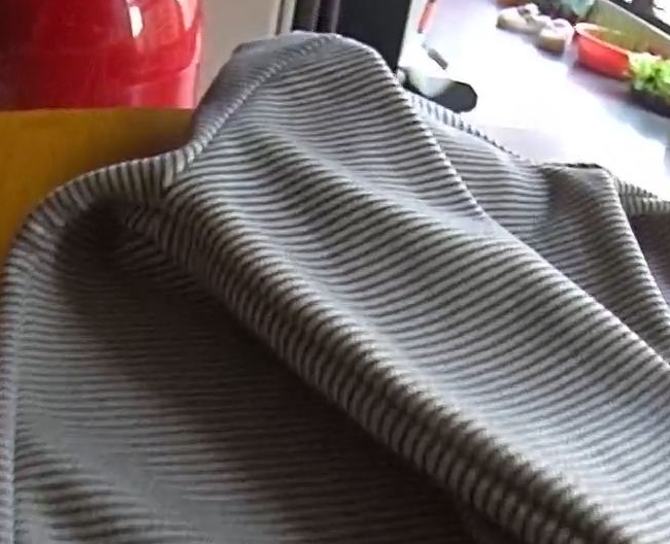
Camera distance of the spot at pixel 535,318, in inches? Maybe 9.7 in.
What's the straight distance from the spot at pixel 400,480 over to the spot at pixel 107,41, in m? 0.508 m
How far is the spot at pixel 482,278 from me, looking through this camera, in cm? The depth is 25.4 cm.
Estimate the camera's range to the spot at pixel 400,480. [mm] Depth: 209 mm.
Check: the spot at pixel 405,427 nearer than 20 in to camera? yes
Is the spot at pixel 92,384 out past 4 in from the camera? yes
